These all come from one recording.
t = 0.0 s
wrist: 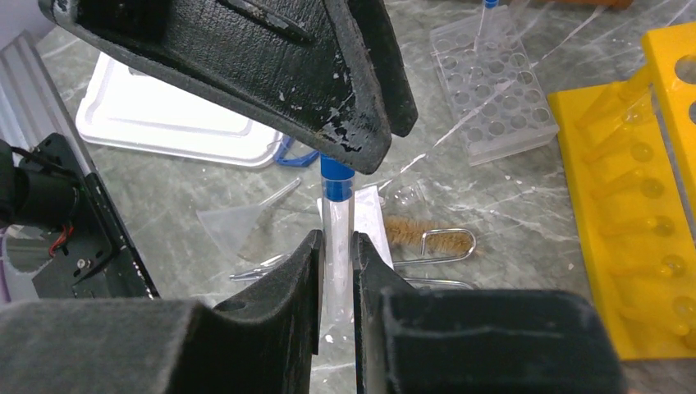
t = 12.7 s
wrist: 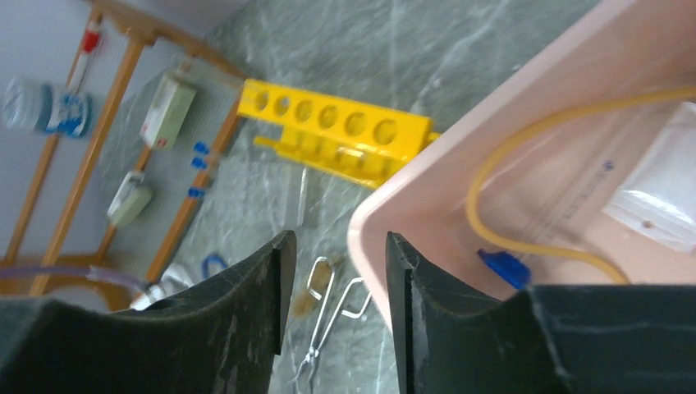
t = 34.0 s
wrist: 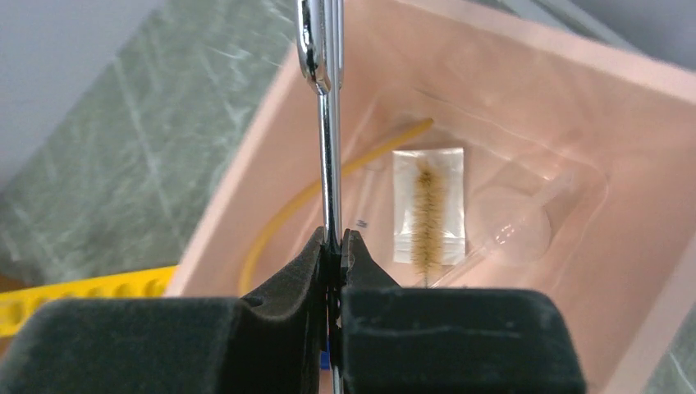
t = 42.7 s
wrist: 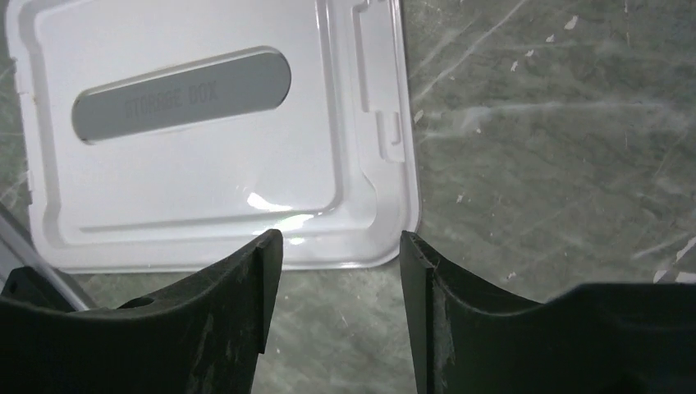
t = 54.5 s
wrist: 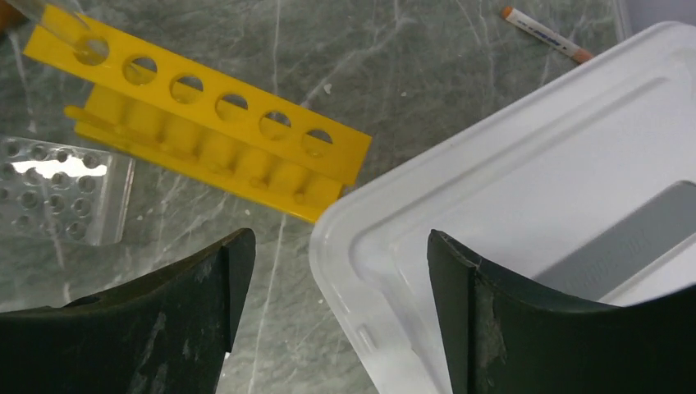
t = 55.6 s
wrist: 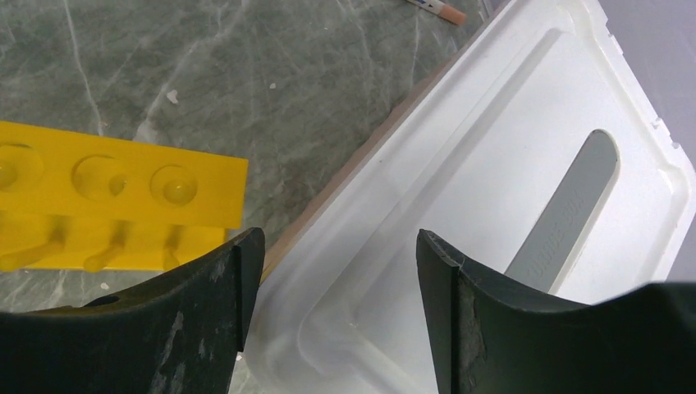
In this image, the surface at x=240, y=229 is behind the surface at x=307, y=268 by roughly 0.13 m.
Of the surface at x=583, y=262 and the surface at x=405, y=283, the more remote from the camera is the surface at x=583, y=262.
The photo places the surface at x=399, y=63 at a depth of 0.35 m.
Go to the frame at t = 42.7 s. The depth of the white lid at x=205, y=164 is 0.22 m.
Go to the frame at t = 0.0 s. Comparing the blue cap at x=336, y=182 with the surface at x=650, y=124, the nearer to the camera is the blue cap at x=336, y=182.
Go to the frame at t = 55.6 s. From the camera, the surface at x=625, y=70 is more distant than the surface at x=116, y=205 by 0.07 m.
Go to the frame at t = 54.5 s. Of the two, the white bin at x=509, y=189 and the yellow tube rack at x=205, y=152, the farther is the yellow tube rack.
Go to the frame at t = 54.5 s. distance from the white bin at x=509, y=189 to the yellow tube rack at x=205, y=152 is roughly 0.25 m
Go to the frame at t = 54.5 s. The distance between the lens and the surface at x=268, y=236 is 0.33 m.
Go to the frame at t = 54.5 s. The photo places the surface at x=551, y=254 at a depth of 0.21 m.
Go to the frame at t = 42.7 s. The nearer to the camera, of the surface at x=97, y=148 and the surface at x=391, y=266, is the surface at x=391, y=266.
